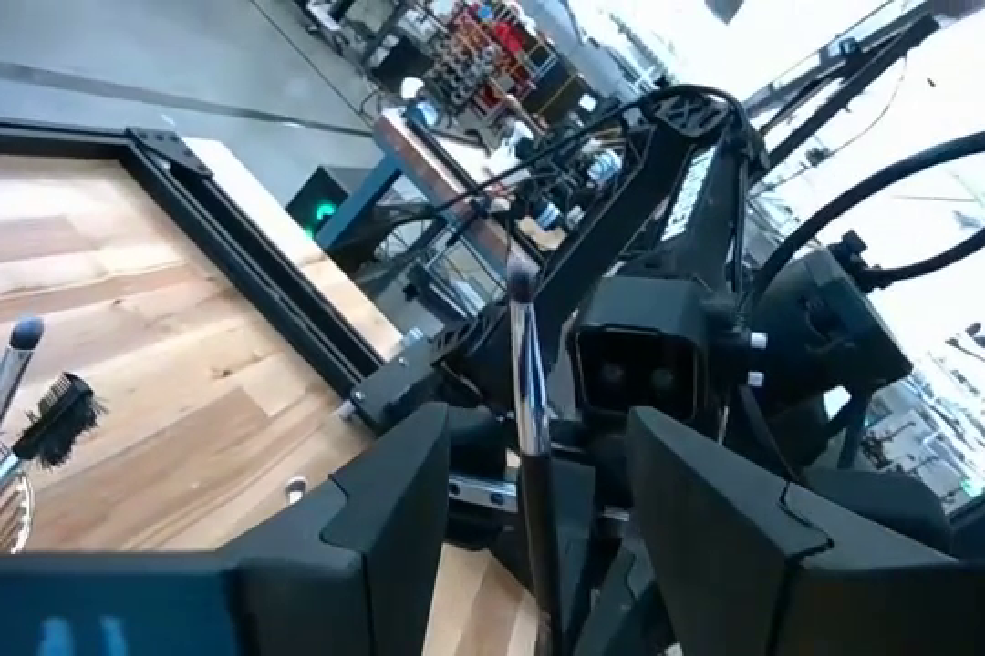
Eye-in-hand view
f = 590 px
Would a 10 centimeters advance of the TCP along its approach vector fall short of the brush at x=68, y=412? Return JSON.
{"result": false}

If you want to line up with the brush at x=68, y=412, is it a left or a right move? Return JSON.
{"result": "left"}

